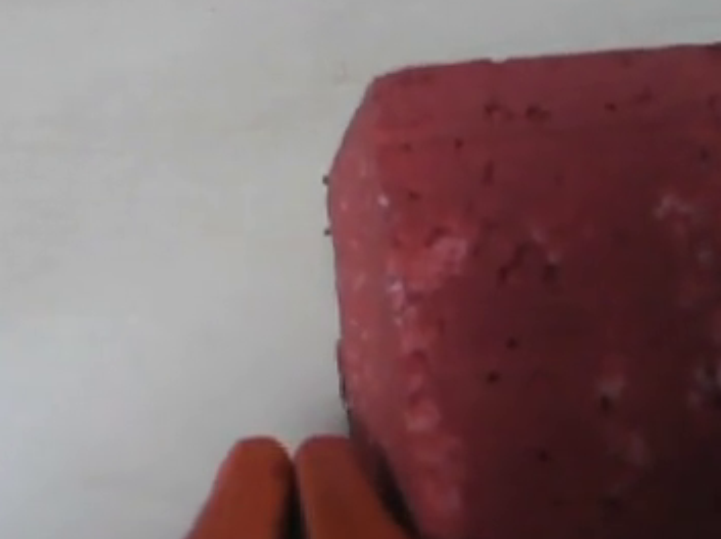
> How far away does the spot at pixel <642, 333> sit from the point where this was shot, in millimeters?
about 102 millimeters
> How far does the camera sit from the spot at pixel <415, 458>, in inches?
about 4.0 inches
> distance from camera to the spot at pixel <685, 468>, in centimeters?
about 10.1 centimeters
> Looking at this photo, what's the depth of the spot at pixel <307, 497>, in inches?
about 3.9 inches
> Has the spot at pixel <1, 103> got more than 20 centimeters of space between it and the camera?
no
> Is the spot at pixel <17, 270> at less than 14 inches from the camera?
yes
